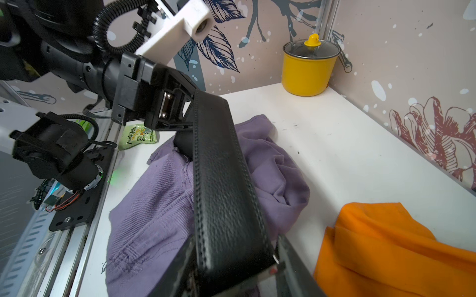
If you swept your gaze across the photo from one side edge to the other, which edge, left or right, should you start from to reach the soft purple garment @ (x=151, y=219) as early as possible? left
Would a gripper nudging the soft purple garment @ (x=151, y=219) straight to the image's closest side edge push it right or left? left
Which side should I shove the orange garment @ (x=382, y=256) from, left or right, so it slides out of the frame across the more distant side edge? right
